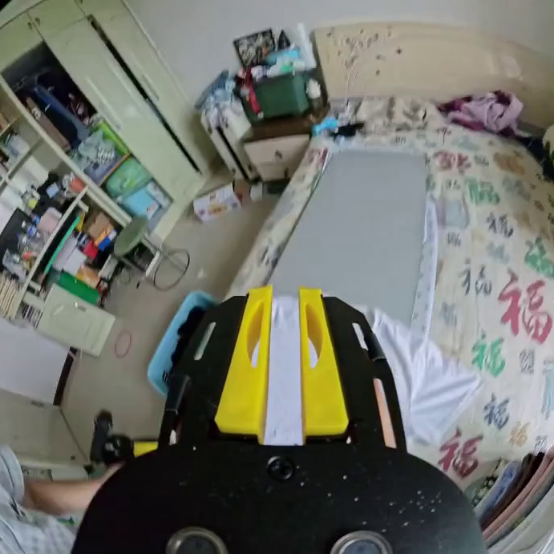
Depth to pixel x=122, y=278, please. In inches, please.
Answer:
About 87.1 in.
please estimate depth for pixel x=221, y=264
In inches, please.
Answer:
About 65.1 in.
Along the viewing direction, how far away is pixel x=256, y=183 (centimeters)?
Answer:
About 195.1 cm.
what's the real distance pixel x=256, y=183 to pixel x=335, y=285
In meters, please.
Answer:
About 1.581 m.
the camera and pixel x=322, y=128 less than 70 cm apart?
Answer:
No.
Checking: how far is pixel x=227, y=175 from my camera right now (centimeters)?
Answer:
About 230.3 cm.
